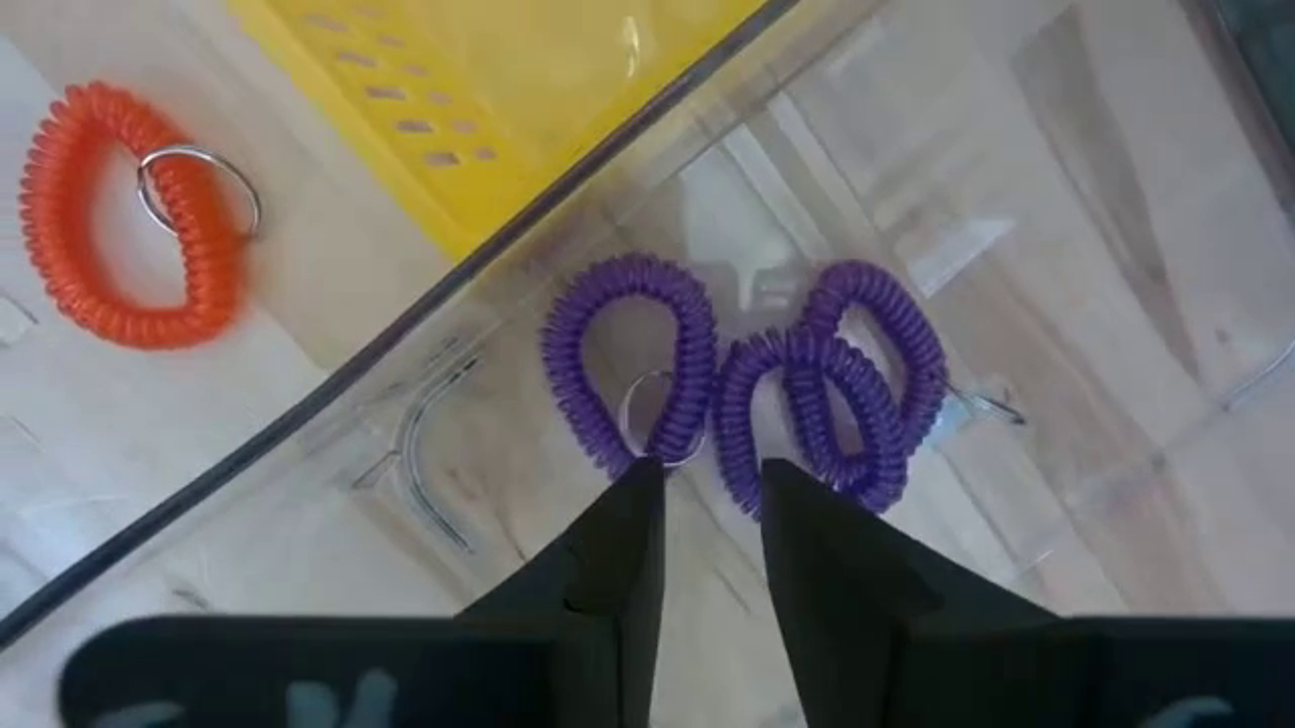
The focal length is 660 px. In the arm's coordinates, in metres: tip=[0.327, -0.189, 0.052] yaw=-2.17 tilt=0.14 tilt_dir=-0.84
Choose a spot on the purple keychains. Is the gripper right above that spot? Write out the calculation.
Purple keychains: at (798, 395)
Going straight down, the gripper lands at: (685, 394)
Error right in the picture ≈ 0.028 m
Error up in the picture ≈ 0.000 m
Picture right, in the arm's axes = (cos(yaw), sin(yaw)) = (cos(-2.17), sin(-2.17)) = (-0.564, -0.826)
Picture up, in the arm's axes = (-sin(yaw), cos(yaw)) = (0.826, -0.564)
Move = error right × picture right + error up × picture up = 0.028 × (-0.564, -0.826) + 0.000 × (0.826, -0.564) = (-0.016, -0.023) m
Target = tip + move = (0.327, -0.189) + (-0.016, -0.023) = (0.311, -0.212) m
Length of the move = √((-0.016)² + (-0.023)²) = 0.028 m
Lined up (within 0.02 m)? 0.028 ≥ 0.02, so no
